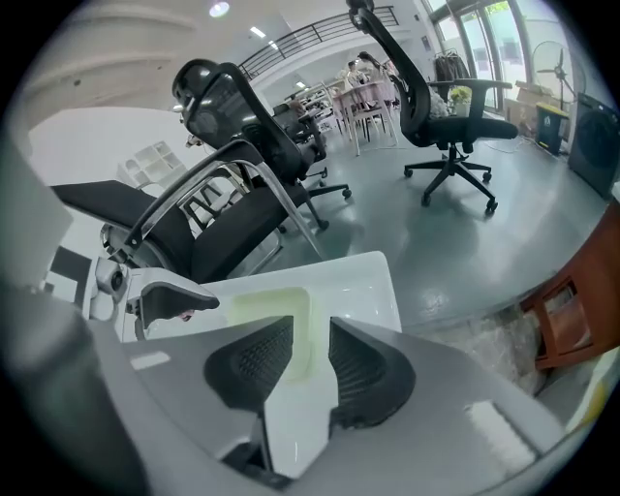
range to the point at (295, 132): 2.25 meters.
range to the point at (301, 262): 0.85 meters.
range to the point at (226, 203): 1.03 meters.
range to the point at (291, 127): 2.21 meters.
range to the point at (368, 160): 1.35 meters.
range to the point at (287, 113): 2.24 meters.
